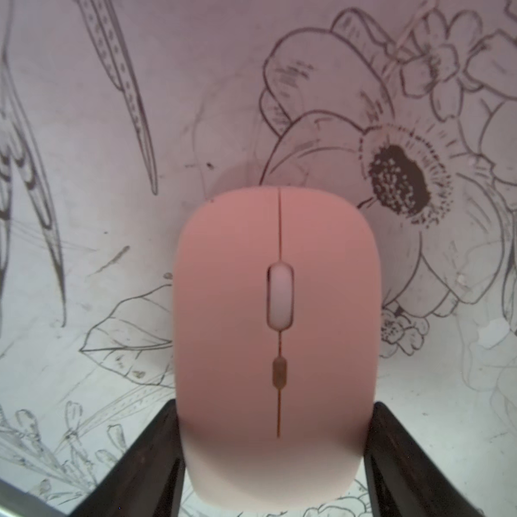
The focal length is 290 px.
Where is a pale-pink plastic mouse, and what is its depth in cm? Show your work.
Location: (239, 272)
Endpoints: (174, 348), (378, 348)
Apparent size = 378 - 174 = 204 px
True size ≈ 5.6 cm
Distance from the camera = focal length · true size / apparent size = 290 · 5.6 / 204 = 8.0 cm
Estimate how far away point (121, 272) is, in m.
0.094
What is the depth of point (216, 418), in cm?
8.0
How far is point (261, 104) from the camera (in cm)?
8.1
